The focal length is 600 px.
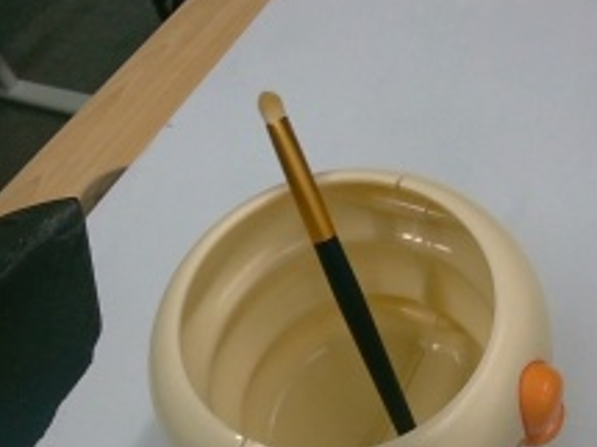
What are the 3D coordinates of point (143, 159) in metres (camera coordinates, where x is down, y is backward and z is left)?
(-0.037, -0.358, 0.090)

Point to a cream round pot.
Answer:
(356,376)

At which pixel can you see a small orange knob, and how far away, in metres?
(540, 403), 0.126 metres

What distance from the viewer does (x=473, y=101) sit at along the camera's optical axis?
12.85 inches

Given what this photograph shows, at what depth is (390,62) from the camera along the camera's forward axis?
36.5 centimetres

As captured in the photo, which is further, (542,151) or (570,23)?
(570,23)

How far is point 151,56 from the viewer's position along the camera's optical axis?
464 mm

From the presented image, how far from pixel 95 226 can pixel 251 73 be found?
0.14 m

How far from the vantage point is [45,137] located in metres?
1.52

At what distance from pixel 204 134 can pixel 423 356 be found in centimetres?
19.5

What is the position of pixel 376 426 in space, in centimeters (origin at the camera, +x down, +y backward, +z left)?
(7.6, -22.2, -2.9)

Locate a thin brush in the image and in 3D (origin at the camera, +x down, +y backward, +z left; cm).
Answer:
[334,259], at (1.0, -16.8, -1.0)

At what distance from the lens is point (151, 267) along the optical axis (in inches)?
11.91

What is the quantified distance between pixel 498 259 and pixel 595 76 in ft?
0.73

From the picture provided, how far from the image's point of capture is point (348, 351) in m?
0.24

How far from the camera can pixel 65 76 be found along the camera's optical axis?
1667mm

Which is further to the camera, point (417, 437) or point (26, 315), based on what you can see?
point (417, 437)

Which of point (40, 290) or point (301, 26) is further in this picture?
point (301, 26)

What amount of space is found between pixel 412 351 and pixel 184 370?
0.381 feet

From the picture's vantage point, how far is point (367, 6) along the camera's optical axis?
15.99 inches
